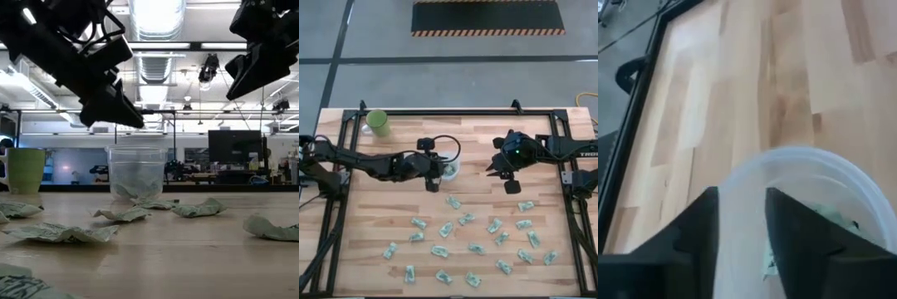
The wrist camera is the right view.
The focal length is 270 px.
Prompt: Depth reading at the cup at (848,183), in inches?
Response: about 5.6 inches

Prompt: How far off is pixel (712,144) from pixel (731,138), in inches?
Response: about 1.0 inches

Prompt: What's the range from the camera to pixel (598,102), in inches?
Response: about 100.1 inches

